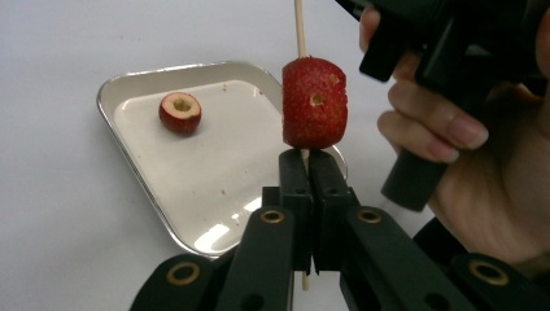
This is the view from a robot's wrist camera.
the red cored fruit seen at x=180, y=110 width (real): 1.1 inches
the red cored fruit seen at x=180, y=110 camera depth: 8.2 inches
